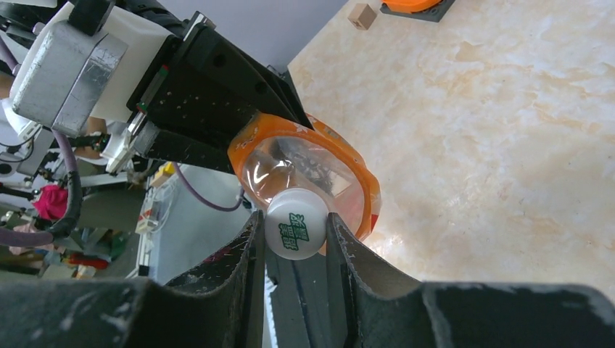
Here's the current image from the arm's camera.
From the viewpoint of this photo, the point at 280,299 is 43 centimetres away.
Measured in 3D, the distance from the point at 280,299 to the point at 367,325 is 40 centimetres.
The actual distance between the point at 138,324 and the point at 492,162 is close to 35 centimetres.
